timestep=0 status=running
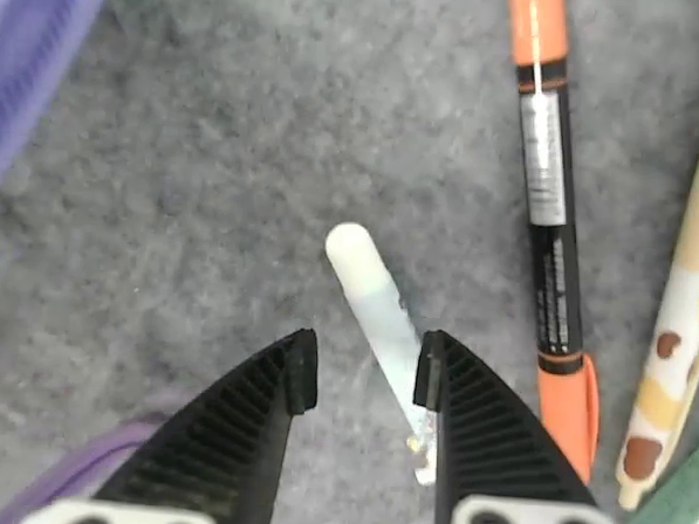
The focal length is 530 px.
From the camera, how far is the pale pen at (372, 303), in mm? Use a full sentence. The pale pen at (372, 303) is at a depth of 127 millimeters.
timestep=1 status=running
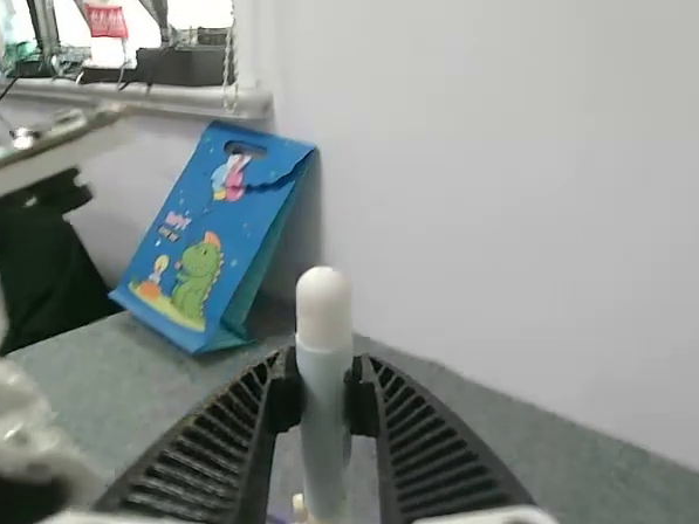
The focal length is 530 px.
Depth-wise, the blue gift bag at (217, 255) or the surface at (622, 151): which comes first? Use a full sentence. Between the blue gift bag at (217, 255) and the surface at (622, 151), the one that comes first in depth is the surface at (622, 151).
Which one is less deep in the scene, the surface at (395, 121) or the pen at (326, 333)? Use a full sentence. Of the surface at (395, 121) and the pen at (326, 333), the shallower in depth is the pen at (326, 333).
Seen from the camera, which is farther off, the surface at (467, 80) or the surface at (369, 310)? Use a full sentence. From the camera's viewpoint, the farther of the surface at (467, 80) and the surface at (369, 310) is the surface at (369, 310).
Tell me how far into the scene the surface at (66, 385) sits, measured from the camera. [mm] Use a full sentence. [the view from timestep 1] From the look of it, the surface at (66, 385) is 535 millimeters from the camera.
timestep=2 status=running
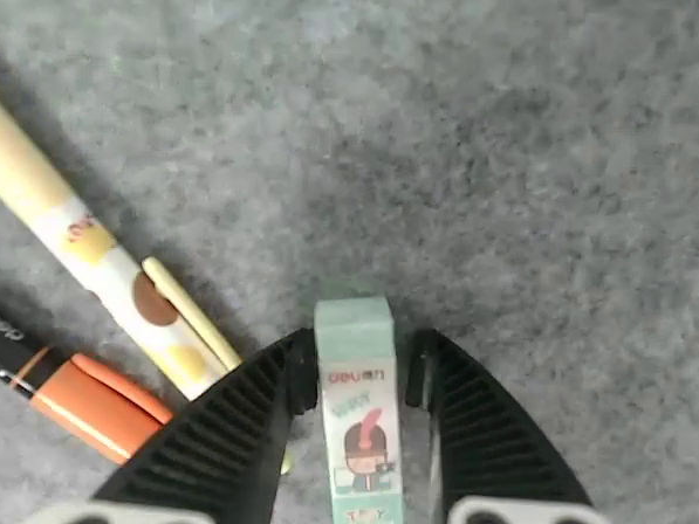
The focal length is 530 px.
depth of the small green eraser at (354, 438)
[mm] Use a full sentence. Looking through the camera, the small green eraser at (354, 438) is about 114 millimeters away.
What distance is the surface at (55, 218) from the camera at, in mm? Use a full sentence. In camera coordinates, the surface at (55, 218) has a depth of 105 millimeters.
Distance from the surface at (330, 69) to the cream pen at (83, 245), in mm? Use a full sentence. Between the cream pen at (83, 245) and the surface at (330, 69), the distance is 60 millimeters.
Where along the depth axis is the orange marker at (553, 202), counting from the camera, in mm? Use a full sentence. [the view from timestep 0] Along the camera's viewing axis, the orange marker at (553, 202) is 118 millimeters out.
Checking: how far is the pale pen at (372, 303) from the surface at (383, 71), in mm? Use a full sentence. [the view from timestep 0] The pale pen at (372, 303) and the surface at (383, 71) are 53 millimeters apart.
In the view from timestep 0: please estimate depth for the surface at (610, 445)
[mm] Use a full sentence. From the look of it, the surface at (610, 445) is 153 millimeters from the camera.
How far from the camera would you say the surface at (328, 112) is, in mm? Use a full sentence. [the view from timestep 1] The surface at (328, 112) appears at a camera distance of 563 millimeters.
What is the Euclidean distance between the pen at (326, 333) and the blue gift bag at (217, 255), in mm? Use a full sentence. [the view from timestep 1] The blue gift bag at (217, 255) lies at a distance from the pen at (326, 333) of about 499 millimeters.
